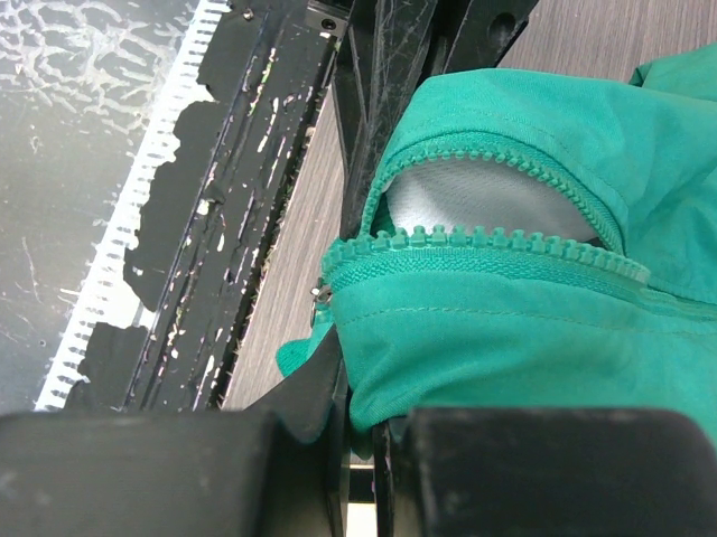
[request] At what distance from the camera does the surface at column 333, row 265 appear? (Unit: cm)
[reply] 9.3
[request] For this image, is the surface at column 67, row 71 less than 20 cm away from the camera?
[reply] no
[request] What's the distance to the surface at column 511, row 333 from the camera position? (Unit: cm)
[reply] 8.1
